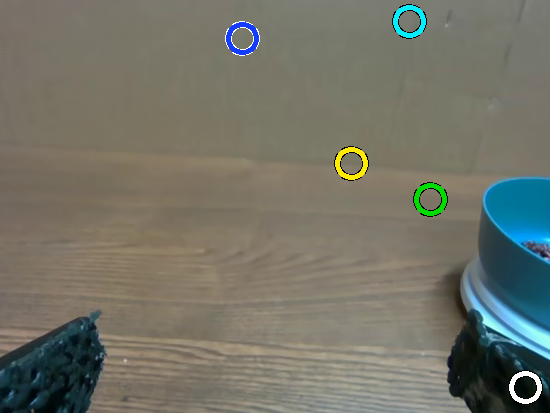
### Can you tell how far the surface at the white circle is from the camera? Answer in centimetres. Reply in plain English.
About 7.0 centimeters from the camera.

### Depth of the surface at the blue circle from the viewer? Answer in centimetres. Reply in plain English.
Roughly 53.3 centimeters.

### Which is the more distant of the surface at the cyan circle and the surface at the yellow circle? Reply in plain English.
The farther one is the surface at the yellow circle.

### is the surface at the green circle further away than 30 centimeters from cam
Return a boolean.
true

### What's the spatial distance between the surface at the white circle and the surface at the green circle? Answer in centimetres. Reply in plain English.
48.2 centimeters or so.

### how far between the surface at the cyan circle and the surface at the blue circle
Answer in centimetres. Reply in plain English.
Roughly 23.6 centimeters in a straight line.

